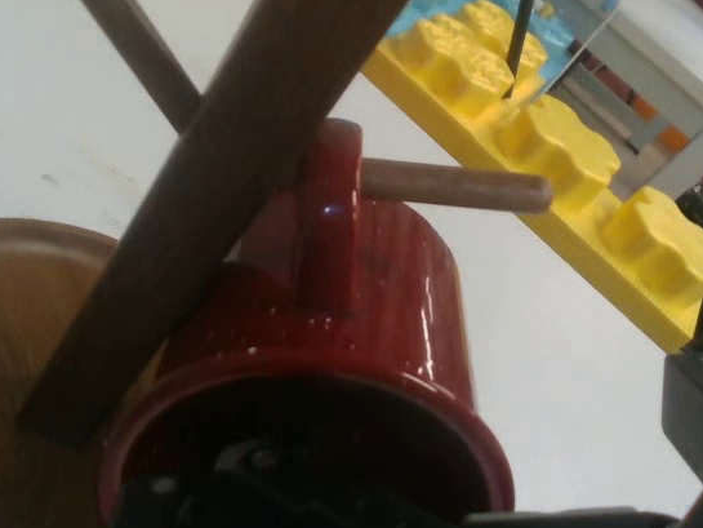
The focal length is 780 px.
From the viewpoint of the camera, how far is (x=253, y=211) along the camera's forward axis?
18.2 cm

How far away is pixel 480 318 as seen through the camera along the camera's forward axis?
0.434 metres

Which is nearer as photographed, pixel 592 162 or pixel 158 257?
pixel 158 257

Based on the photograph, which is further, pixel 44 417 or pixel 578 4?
pixel 578 4

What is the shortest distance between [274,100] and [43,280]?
14.8cm

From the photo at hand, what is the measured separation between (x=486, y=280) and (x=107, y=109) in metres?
0.231

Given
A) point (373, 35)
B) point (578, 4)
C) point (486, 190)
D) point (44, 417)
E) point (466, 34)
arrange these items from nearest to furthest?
point (373, 35) → point (486, 190) → point (44, 417) → point (466, 34) → point (578, 4)

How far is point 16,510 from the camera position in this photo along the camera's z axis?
0.729 feet

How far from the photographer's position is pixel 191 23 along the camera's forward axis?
0.467 metres

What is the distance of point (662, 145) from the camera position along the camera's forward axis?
2.477 metres

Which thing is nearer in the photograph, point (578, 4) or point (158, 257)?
point (158, 257)

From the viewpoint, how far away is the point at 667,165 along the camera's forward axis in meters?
1.215

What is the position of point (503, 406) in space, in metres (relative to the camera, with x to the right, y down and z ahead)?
(0.077, 0.072, 0.395)

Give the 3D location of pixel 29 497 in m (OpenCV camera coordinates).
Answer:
(-0.093, 0.067, 0.226)

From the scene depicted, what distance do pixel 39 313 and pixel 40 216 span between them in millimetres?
62

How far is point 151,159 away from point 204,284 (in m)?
0.188

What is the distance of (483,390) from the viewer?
1.291ft

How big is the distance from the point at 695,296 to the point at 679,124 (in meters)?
0.465

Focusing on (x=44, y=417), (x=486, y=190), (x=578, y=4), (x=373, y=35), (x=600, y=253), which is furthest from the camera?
(x=578, y=4)

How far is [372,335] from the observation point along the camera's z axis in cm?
17.4

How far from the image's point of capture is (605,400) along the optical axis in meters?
0.448

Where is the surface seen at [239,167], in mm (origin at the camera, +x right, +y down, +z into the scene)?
(-25, -22, 173)

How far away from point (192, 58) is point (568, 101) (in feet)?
6.718
